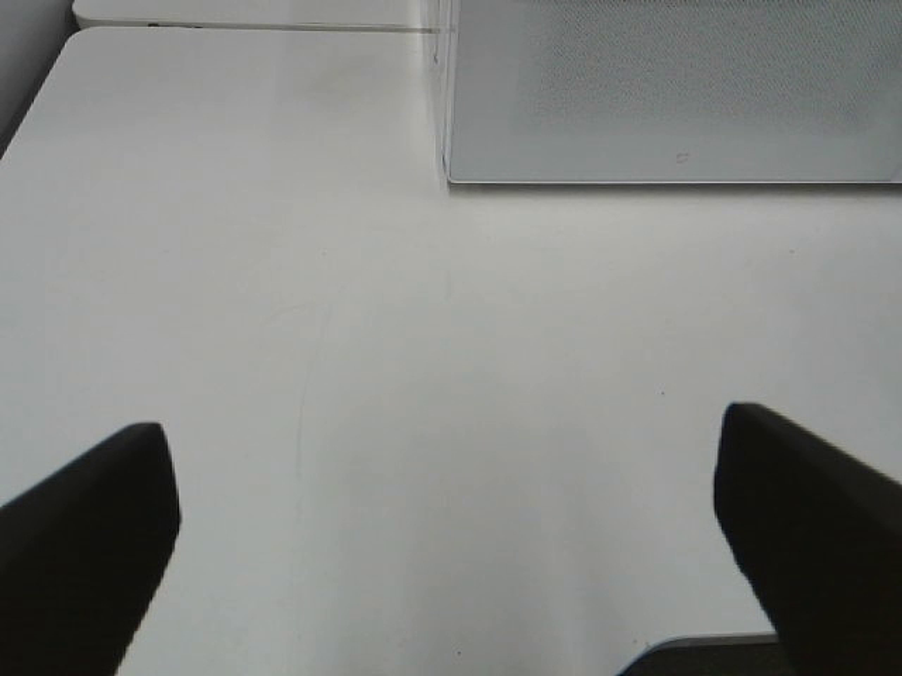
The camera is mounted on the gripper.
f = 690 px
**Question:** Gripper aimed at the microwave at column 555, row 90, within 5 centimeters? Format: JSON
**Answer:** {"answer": false}

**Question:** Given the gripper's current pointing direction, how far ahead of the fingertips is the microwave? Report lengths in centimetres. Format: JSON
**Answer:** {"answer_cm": 39.3}

